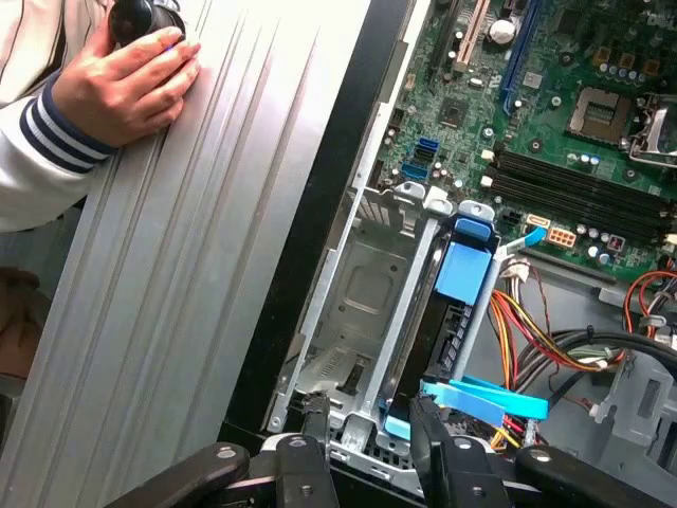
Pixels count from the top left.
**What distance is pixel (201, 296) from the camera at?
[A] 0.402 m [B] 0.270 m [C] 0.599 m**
A

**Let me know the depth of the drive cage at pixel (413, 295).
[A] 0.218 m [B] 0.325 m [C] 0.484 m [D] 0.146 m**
A

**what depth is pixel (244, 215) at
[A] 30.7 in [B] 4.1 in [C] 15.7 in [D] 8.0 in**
C

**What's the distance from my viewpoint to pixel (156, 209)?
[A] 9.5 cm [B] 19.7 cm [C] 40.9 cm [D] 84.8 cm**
C

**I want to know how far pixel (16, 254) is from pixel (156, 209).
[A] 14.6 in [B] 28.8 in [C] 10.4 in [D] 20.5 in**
D

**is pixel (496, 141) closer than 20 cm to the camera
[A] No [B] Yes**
A

